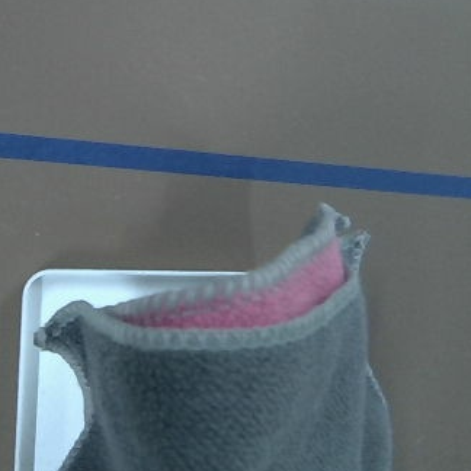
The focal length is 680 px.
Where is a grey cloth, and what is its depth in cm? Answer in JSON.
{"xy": [211, 423], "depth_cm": 12.7}
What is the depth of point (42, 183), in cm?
27.5
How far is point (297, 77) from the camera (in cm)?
30.1
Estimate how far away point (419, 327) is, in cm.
31.8
